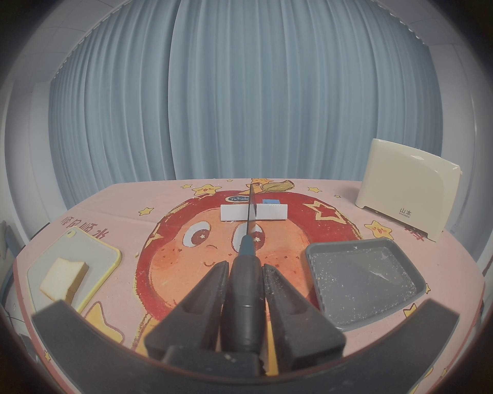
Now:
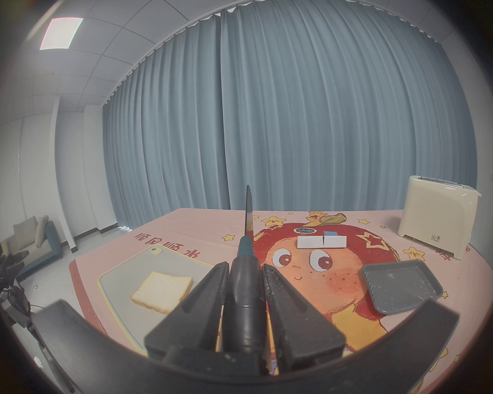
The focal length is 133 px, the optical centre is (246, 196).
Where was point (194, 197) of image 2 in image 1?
[137, 170]
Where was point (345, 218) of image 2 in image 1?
[293, 185]
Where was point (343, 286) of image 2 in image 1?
hidden
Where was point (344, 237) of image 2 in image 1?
[285, 205]
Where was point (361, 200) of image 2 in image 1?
[316, 172]
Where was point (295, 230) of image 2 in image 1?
[227, 199]
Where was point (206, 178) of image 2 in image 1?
[149, 148]
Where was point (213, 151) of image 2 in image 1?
[156, 118]
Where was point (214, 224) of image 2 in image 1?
[137, 197]
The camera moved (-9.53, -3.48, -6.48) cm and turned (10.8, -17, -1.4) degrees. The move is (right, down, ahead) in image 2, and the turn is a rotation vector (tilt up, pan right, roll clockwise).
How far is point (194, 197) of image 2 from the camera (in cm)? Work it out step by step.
In image 1: (137, 170)
Lens distortion: too large to triangulate
Depth ≈ 129.8 cm
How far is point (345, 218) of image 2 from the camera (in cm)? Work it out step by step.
In image 1: (293, 185)
Lens distortion: too large to triangulate
Depth ≈ 39.1 cm
